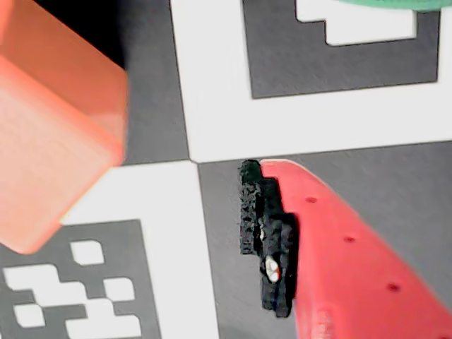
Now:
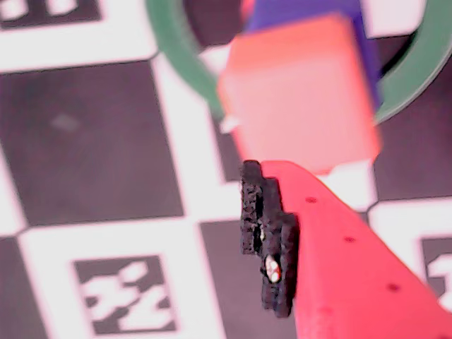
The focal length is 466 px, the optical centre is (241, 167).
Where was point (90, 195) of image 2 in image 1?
out of view
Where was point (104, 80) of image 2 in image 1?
out of view
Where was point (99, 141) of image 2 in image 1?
out of view
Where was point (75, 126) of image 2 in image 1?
out of view
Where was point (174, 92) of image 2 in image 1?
out of view
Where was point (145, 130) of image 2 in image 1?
out of view
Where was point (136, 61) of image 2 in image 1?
out of view
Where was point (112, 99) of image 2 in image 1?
out of view
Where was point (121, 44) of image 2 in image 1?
out of view
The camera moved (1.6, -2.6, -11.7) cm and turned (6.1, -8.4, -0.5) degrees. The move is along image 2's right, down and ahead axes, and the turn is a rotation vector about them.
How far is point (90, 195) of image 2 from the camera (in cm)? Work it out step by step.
Same point in image 1: out of view, so can't triangulate
Estimated depth ≈ 25.2 cm
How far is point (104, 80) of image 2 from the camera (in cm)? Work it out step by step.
Same point in image 1: out of view, so can't triangulate
Estimated depth ≈ 22.9 cm
